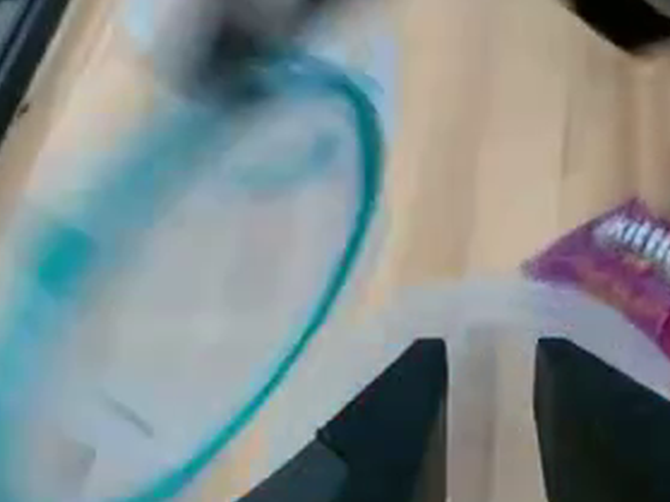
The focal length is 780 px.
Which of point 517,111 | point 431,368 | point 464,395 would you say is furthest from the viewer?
point 517,111

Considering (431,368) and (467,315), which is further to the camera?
(467,315)

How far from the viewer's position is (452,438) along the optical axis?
0.36m

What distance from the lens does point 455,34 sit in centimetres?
51.1

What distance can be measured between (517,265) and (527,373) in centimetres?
6.2

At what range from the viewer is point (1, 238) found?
1.740 feet

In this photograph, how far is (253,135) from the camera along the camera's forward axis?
51.3 cm

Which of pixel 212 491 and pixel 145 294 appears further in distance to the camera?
pixel 145 294

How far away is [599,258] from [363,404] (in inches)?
12.71

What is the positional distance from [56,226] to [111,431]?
0.16m

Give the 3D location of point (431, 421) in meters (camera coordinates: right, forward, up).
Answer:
(0.010, 0.078, -0.017)

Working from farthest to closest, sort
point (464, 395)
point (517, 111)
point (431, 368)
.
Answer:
point (517, 111) > point (464, 395) > point (431, 368)

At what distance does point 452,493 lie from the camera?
0.35 m

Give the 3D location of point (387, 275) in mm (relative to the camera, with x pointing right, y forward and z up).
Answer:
(30, 425, -13)

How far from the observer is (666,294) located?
34.6 centimetres

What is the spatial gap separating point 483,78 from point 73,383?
30.1cm

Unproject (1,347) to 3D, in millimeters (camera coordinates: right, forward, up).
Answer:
(-193, 481, -56)

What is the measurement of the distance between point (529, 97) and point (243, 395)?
0.790 ft

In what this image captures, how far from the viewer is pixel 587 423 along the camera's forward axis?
78mm

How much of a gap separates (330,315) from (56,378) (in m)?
0.16

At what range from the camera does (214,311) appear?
448 millimetres

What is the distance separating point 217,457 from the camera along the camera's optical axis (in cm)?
39.8

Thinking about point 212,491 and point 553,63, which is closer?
point 212,491
